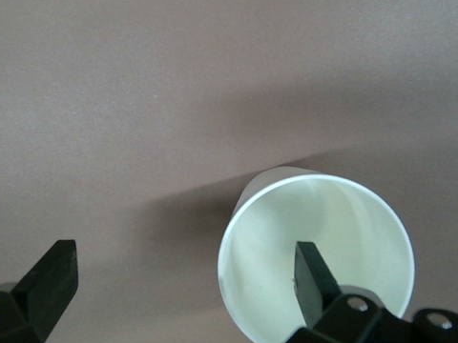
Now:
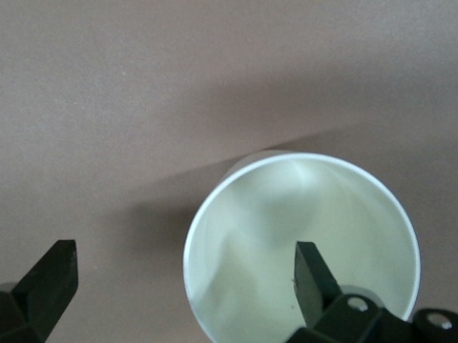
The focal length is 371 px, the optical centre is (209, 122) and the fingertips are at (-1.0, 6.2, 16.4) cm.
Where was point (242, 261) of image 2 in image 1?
[261, 265]
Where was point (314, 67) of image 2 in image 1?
[320, 82]
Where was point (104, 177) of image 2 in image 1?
[136, 188]
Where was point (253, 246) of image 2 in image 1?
[269, 252]
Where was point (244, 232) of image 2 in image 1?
[262, 240]
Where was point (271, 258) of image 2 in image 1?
[284, 263]
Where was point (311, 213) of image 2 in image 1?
[320, 224]
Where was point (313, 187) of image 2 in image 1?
[323, 201]
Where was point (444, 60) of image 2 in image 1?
[439, 73]
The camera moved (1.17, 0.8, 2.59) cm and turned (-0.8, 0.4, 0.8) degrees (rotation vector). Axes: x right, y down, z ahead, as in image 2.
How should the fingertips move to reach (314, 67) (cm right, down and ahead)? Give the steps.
In image 1: (320, 82)
Lens distortion: small
Without the rotation = (320, 82) rotated by (0.8, -0.4, -0.8) degrees = (317, 75)
Parallax in y = 75 - 67 = 8 px, too small to triangulate
Estimated depth ~ 19.8 cm
Right of the camera = (x - centre x) * depth / focal length = (314 - 209) * 19.8 / 371 = 5.6 cm
Down from the camera = (y - centre y) * depth / focal length = (67 - 122) * 19.8 / 371 = -2.9 cm
Offset = (right, down, depth) - fingertips = (5.6, -2.9, 19.8) - (-1.0, 6.2, 16.4) = (6.6, -9.1, 3.4) cm
Would closing now pinch that exact spot? no
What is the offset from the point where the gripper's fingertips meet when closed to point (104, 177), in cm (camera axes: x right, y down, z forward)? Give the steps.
In image 1: (136, 188)
Lens distortion: small
Without the rotation = (136, 188) rotated by (0.8, -0.4, -0.8) degrees = (134, 184)
Parallax in x = 134 - 104 = 30 px
Pixels from centre = 134 - 209 = -75 px
Depth = (focal length * move right - pixels from centre * move ahead) / parallax = (371 * 1.17 - (-75) * 2.59) / 30 = (434.07 - (-194.25)) / 30 = 628.32 / 30 = 20.9 cm
Right of the camera = (x - centre x) * depth / focal length = (104 - 209) * 20.9 / 371 = -5.9 cm
Down from the camera = (y - centre y) * depth / focal length = (177 - 122) * 20.9 / 371 = 3.1 cm
Offset = (right, down, depth) - fingertips = (-5.9, 3.1, 20.9) - (-1.0, 6.2, 16.4) = (-4.9, -3.1, 4.5) cm
Would closing now pinch that exact spot? no
